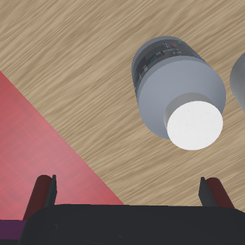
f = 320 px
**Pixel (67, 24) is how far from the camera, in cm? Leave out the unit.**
26.3

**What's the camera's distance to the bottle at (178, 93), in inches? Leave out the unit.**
7.4

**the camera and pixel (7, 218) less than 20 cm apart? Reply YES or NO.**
NO

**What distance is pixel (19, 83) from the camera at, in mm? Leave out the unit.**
283

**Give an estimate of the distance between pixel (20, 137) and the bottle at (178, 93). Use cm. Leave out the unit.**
18.0

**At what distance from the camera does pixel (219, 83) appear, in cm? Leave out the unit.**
20.3

